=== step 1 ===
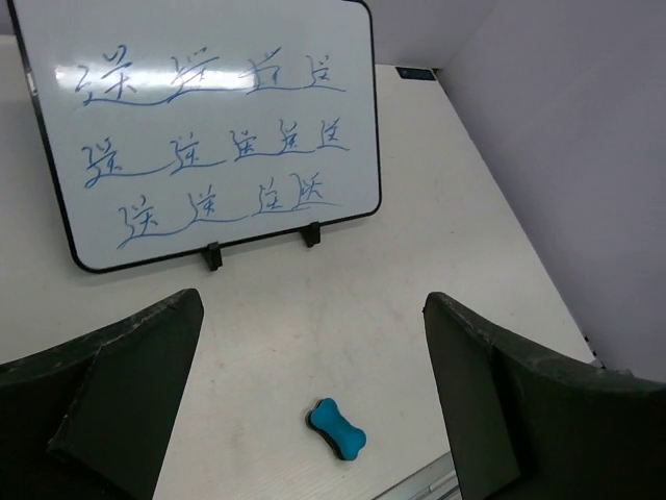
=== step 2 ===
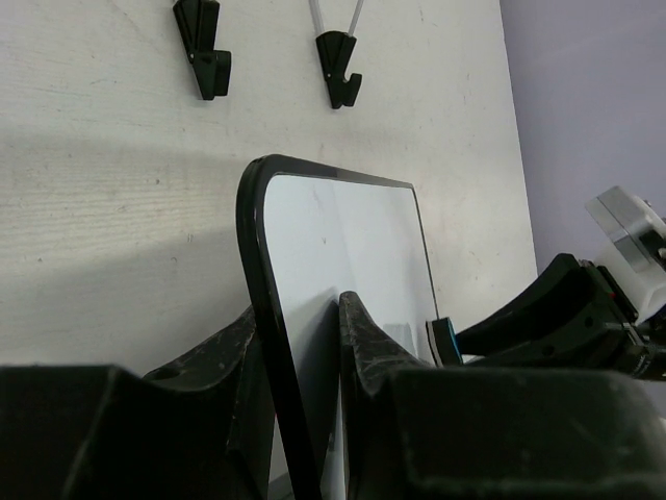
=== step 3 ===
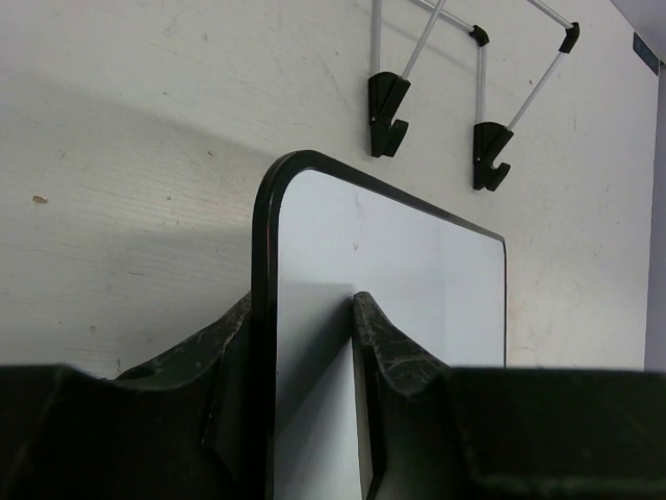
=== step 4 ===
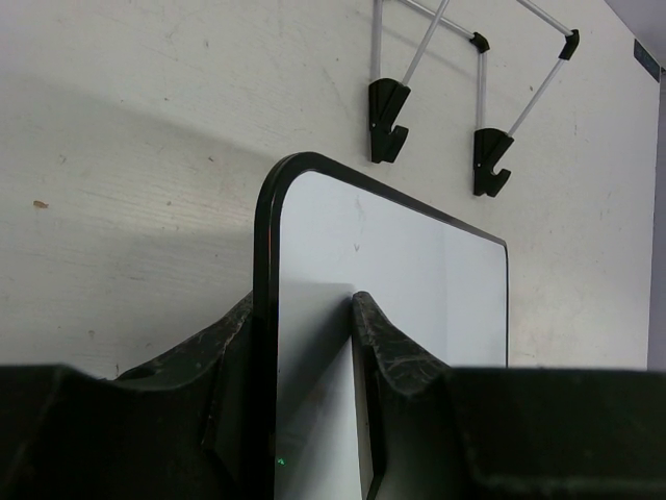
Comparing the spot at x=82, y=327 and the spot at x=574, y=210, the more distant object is the spot at x=574, y=210.
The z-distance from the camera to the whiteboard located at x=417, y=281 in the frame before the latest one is 18.6 centimeters.
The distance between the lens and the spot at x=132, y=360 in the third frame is 25.7 centimeters.
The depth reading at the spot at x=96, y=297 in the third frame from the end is 25.4 centimeters.
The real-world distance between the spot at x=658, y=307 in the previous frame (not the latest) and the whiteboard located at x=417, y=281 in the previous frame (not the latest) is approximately 73.9 centimeters.
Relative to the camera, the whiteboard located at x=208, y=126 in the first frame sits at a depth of 46.6 centimeters.
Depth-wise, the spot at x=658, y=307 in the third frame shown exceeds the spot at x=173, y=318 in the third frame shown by 42.2 centimeters.
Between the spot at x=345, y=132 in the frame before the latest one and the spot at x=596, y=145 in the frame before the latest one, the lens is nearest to the spot at x=345, y=132 in the frame before the latest one.
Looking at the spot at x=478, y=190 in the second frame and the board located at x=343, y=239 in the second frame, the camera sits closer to the board located at x=343, y=239 in the second frame.
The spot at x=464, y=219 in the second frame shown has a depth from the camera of 57.6 centimeters.
